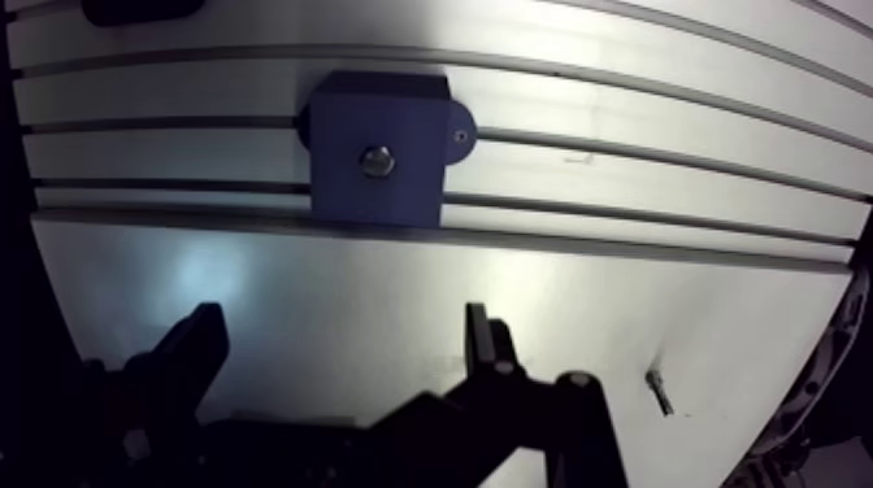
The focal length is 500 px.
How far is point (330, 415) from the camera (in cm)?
45.3
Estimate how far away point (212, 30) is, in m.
0.283
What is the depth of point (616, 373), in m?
0.427
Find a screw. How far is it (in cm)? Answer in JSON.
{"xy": [377, 160], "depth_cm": 25.8}
